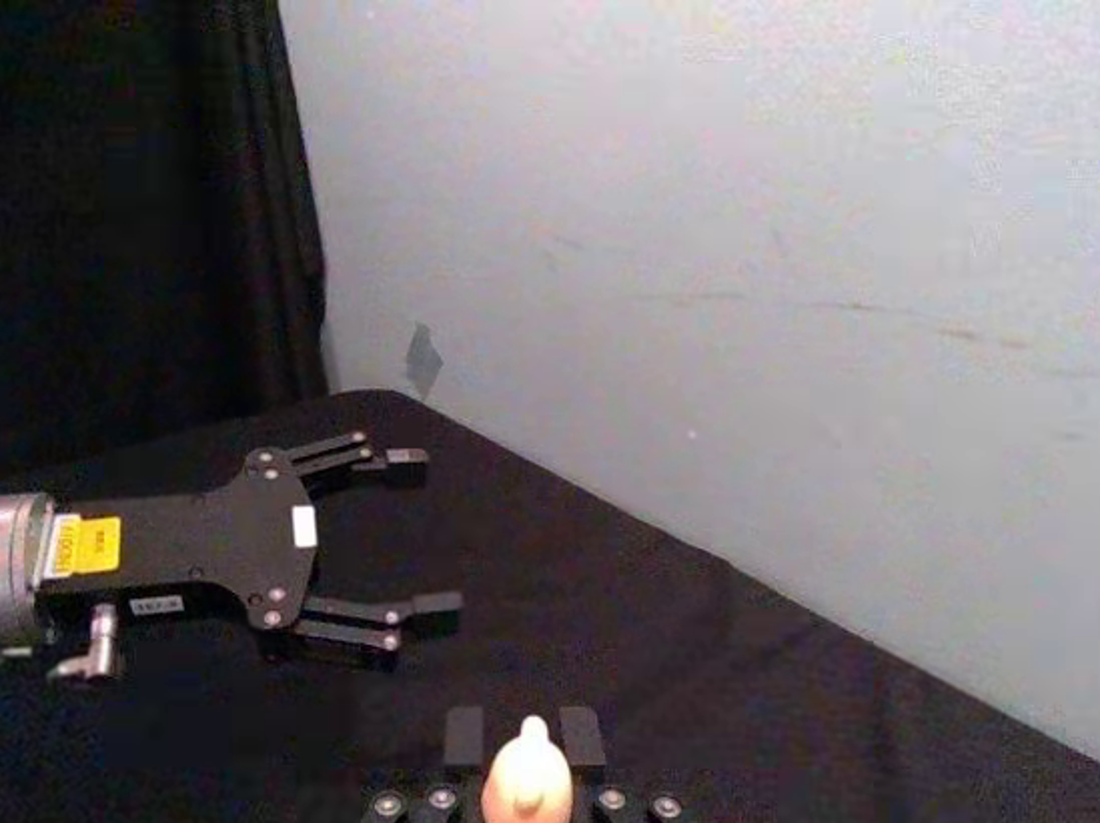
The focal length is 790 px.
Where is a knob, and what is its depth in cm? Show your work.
Position in the image: (529, 783)
Opposite edges: (486, 783), (572, 789)
Size in pixels = √((572 - 486)² + (789 - 783)²) = 86 px
Real size ≈ 1.4 cm
Depth = focal length × real size / size in pixels = 790 × 1.4 / 86 = 12.9 cm
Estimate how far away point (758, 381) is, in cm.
45.1
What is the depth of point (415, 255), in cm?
72.1
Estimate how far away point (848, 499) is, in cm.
42.5
